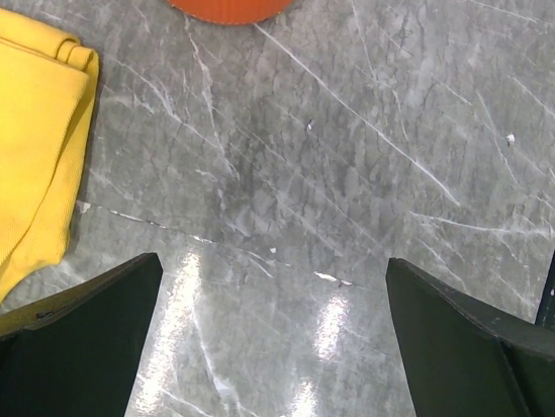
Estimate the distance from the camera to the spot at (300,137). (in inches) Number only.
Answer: 13.6
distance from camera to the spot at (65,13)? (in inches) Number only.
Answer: 13.1
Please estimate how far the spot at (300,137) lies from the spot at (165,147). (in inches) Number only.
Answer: 4.5
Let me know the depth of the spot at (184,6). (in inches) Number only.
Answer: 12.0
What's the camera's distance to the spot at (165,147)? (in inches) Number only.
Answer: 13.2
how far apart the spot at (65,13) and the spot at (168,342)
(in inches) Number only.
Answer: 11.2
